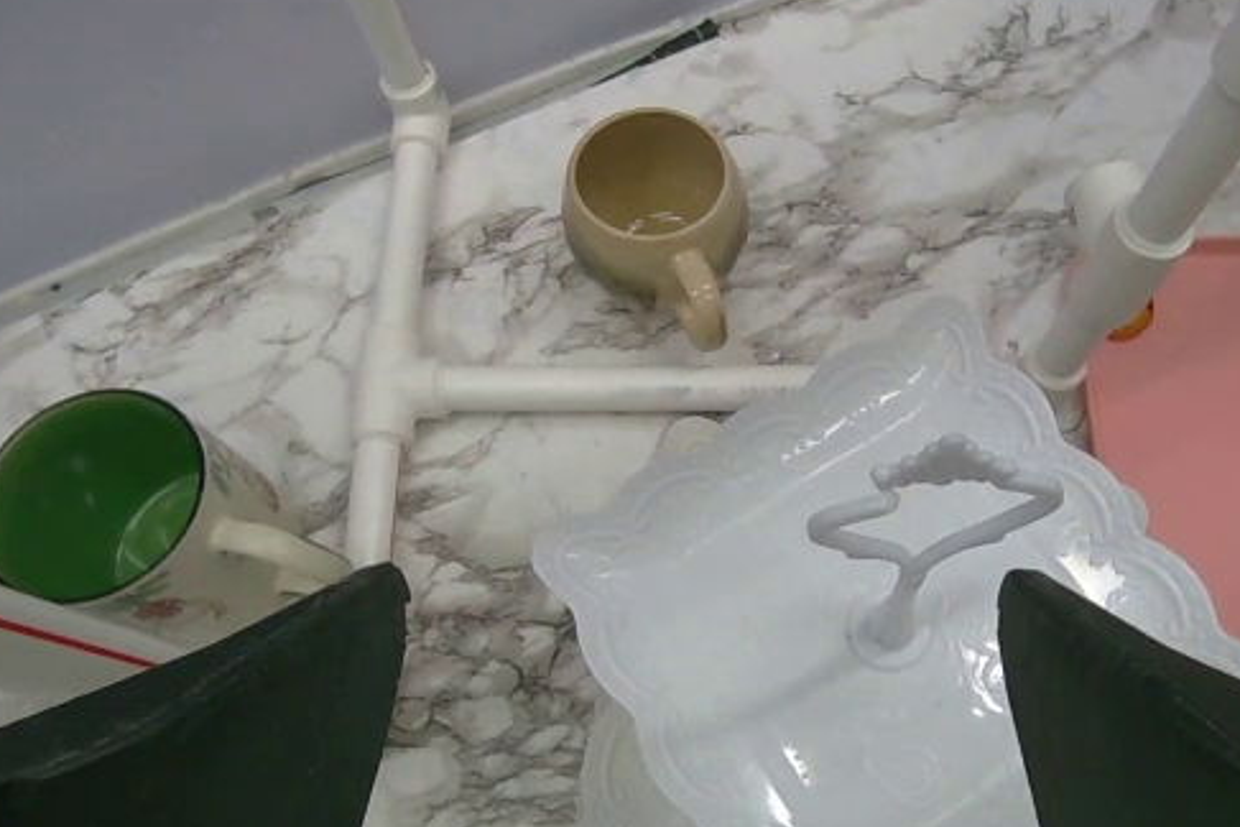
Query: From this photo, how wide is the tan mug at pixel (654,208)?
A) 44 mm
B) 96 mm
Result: B
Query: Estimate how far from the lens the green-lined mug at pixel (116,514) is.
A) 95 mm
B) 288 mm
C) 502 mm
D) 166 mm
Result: C
